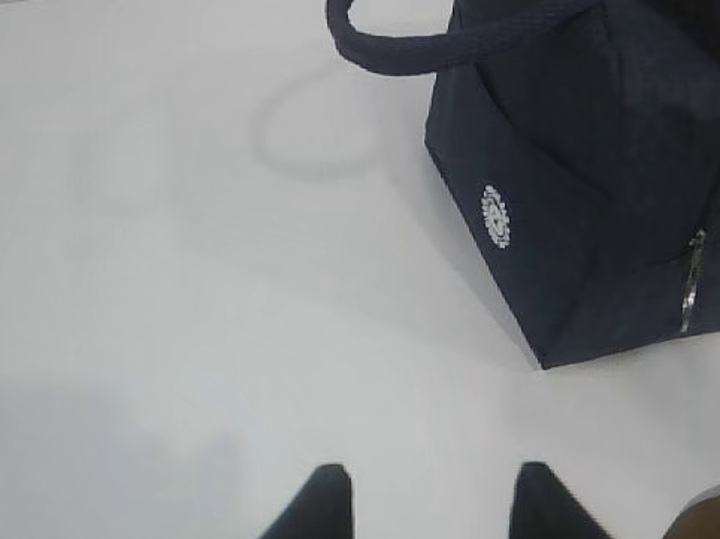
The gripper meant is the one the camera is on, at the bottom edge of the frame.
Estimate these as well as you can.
**Question:** How far is the bag near (x=617, y=130) from where the picture was taken? In centimeters, please. Digits only.
**Answer:** 29.3

**Question:** Is moving up or moving down in the wrist cam view what aims the gripper at the bag near (x=617, y=130)?
**Answer:** up

**Question:** Is the bag near (x=617, y=130) to your left, gripper-wise?
**Answer:** No.

